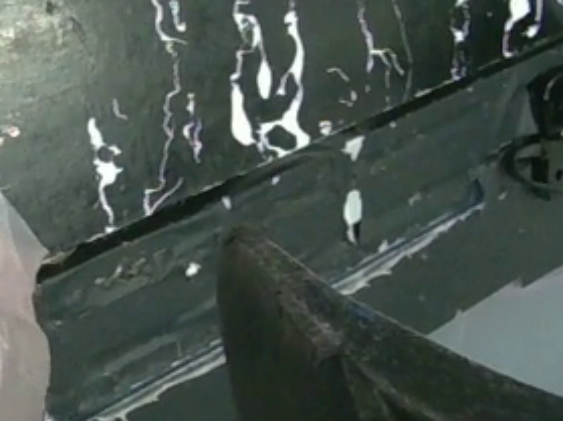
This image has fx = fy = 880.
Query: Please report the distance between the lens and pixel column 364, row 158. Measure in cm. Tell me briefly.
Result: 41.0 cm.
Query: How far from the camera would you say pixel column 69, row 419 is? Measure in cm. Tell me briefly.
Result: Somewhere near 33.4 cm.
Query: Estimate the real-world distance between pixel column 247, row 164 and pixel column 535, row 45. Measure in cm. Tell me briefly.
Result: About 19.6 cm apart.
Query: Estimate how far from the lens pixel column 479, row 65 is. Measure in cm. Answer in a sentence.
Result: The camera is 44.7 cm from pixel column 479, row 65.
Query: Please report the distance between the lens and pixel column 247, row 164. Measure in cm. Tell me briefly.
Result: 36.2 cm or so.
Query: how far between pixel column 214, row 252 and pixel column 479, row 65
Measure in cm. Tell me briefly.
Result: Close to 17.1 cm.
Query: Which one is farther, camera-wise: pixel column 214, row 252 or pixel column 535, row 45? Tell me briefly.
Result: Farther: pixel column 535, row 45
